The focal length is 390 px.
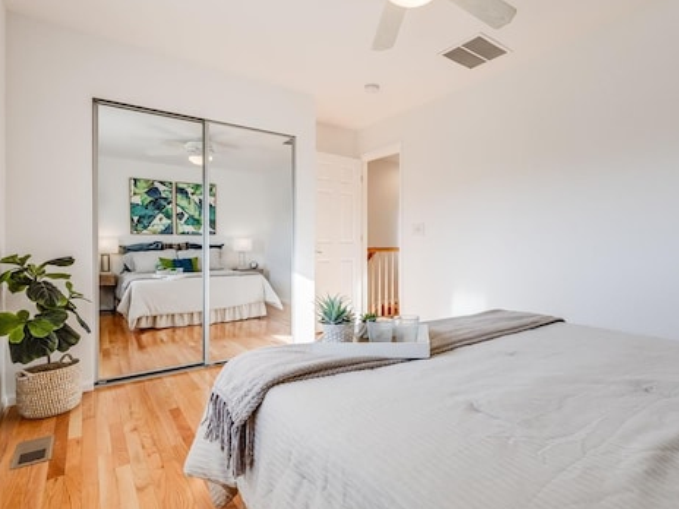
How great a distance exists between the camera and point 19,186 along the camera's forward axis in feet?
9.16

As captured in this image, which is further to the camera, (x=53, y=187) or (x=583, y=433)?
(x=53, y=187)

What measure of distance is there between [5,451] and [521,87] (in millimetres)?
3925

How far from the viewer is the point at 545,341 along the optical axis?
5.44ft

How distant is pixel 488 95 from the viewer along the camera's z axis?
324 centimetres

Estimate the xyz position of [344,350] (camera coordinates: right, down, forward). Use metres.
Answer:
(0.03, 0.35, 1.45)

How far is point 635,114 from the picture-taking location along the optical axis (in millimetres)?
2259

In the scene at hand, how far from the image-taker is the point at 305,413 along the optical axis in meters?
1.04

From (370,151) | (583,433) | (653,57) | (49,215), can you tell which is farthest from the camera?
(370,151)

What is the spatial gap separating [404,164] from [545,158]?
162 centimetres

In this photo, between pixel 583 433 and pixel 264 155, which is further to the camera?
pixel 264 155

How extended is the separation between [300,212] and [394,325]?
2402 mm

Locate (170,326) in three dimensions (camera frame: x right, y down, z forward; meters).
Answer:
(-1.35, 0.58, 3.43)

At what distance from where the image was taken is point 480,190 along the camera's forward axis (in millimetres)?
3336

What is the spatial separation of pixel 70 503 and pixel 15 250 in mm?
1796

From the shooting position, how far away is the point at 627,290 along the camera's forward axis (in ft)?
7.69

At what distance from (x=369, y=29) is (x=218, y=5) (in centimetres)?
94

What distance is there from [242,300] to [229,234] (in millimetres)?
612

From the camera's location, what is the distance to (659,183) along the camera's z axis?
7.12 feet

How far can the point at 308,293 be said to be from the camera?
394 centimetres

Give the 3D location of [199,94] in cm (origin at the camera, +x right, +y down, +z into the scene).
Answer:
(-111, -131, 334)

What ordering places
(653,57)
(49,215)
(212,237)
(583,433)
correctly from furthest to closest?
(212,237) → (49,215) → (653,57) → (583,433)

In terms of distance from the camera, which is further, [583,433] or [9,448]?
[9,448]
